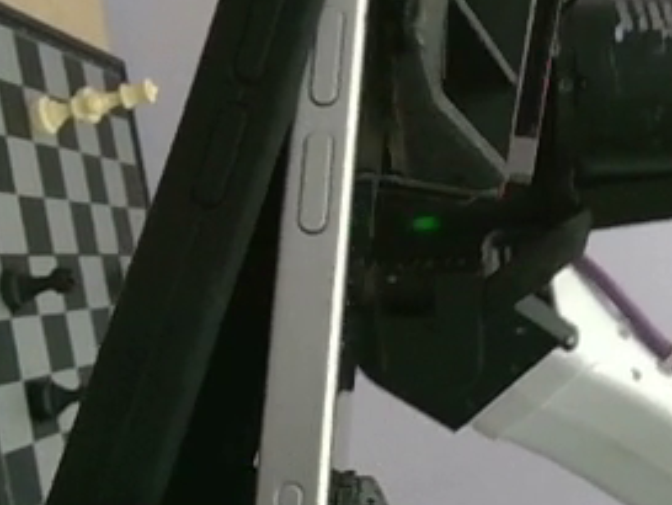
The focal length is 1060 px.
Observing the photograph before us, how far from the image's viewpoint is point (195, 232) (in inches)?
4.78

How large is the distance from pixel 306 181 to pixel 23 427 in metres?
0.50

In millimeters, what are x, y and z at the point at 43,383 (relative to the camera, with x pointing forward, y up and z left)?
(616, -77, 171)

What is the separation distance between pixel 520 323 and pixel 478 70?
0.14 meters

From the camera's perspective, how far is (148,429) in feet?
0.38

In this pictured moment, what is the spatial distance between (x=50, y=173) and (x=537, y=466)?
0.44 m

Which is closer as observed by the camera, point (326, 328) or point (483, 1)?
point (326, 328)

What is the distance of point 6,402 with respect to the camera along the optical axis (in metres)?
0.57

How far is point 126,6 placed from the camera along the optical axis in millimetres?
918

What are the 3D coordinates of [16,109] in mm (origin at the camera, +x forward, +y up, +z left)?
(658, 87, 196)

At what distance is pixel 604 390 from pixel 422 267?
0.09 meters

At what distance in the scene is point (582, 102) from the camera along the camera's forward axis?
1.032ft

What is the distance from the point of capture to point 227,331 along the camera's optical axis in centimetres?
12.4

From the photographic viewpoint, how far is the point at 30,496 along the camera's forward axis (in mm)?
581

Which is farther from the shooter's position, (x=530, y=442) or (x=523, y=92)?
(x=530, y=442)

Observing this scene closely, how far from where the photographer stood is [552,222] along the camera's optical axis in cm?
34.5

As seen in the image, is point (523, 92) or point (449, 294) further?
point (449, 294)

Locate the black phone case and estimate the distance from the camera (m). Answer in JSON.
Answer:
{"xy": [215, 183], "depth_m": 0.122}
